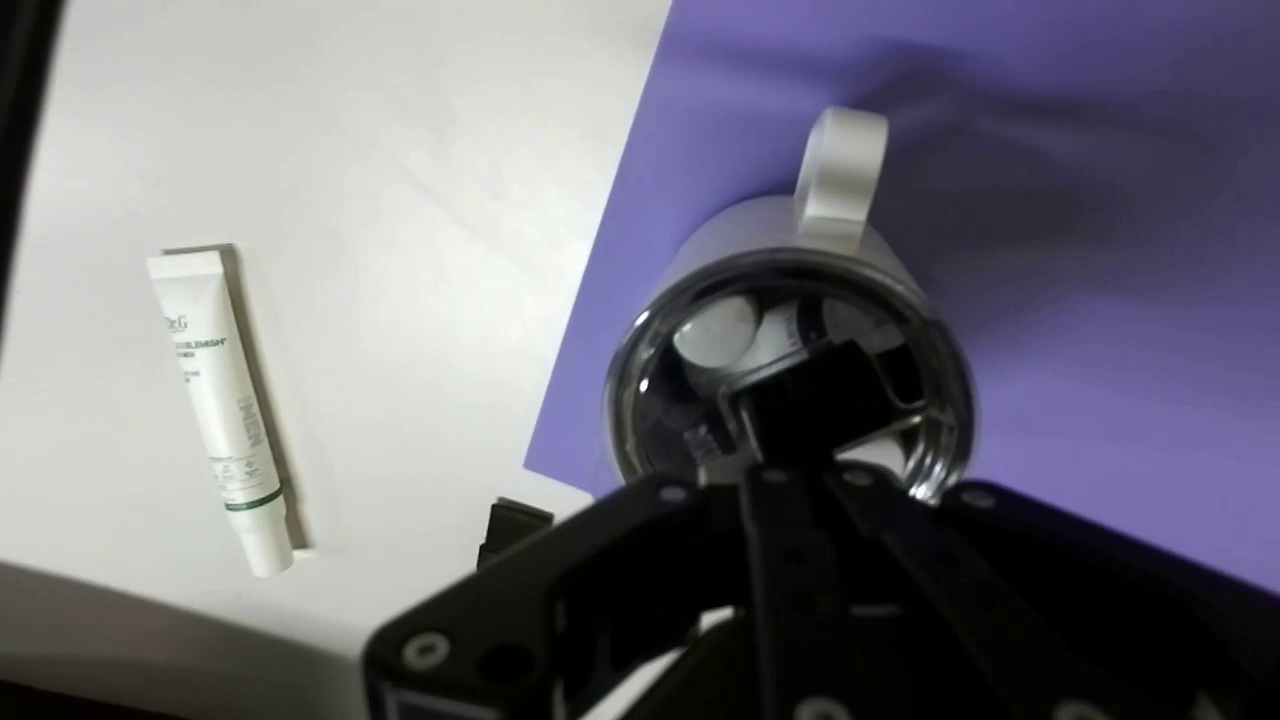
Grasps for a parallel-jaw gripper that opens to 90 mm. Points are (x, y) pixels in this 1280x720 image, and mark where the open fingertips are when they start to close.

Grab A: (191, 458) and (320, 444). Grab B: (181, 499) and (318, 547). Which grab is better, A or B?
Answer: A

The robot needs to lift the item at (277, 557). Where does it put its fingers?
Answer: [[199, 453], [301, 421]]

